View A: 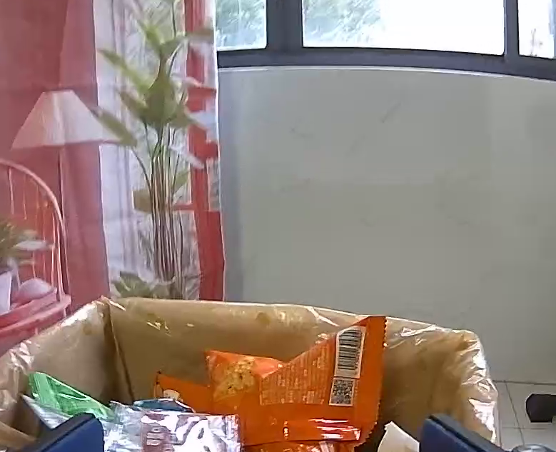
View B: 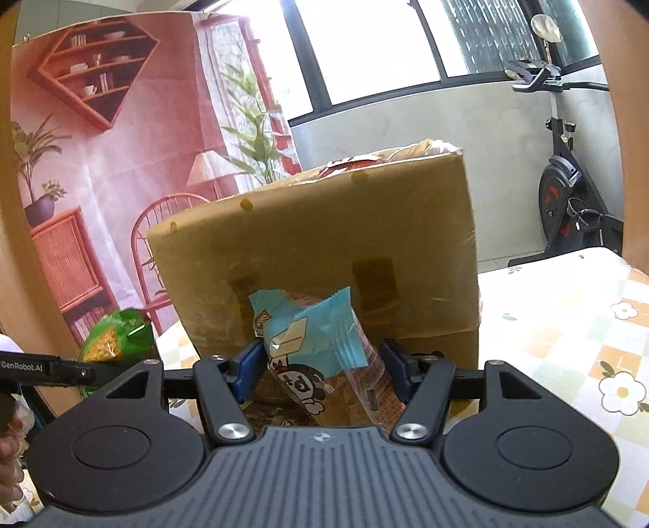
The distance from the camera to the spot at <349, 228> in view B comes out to 0.20 metres.
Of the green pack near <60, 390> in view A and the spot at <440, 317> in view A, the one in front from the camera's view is the green pack near <60, 390> in view A.
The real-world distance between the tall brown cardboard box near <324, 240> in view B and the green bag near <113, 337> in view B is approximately 0.18 metres.
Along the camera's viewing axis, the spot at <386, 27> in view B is 1.33 metres out.
